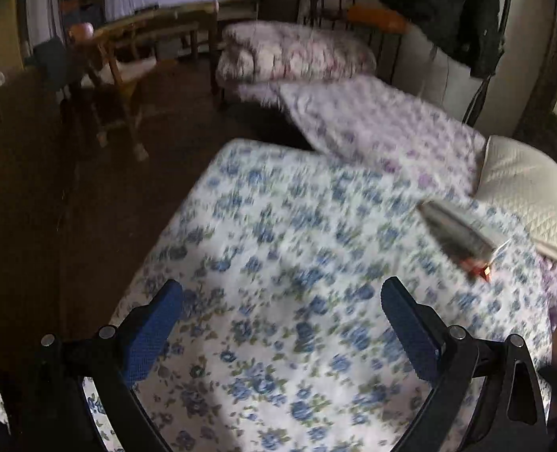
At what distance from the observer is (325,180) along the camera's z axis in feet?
0.887

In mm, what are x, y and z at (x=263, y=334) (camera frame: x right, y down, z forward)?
(-11, 80, 169)

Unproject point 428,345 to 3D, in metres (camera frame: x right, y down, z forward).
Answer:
(0.051, 0.042, 0.065)

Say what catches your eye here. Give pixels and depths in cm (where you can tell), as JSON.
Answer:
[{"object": "bed", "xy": [282, 275], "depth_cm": 20.0}, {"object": "white pillow", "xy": [532, 204]}]

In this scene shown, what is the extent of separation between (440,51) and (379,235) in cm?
138.1

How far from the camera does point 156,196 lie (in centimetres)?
94.4

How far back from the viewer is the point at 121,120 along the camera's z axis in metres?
1.156

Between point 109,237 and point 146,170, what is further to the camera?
point 146,170

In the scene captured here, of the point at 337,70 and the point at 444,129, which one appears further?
the point at 337,70

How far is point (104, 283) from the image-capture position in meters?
0.687

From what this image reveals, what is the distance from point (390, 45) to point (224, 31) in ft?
3.565

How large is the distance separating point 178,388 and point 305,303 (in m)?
0.119

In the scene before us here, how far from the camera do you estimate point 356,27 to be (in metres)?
1.212

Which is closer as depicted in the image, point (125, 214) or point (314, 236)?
point (314, 236)

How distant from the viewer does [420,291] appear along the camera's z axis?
0.190 metres

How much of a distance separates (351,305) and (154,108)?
5.870 feet

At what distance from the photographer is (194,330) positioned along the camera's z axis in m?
0.167

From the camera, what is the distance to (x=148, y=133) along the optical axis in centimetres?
124.5
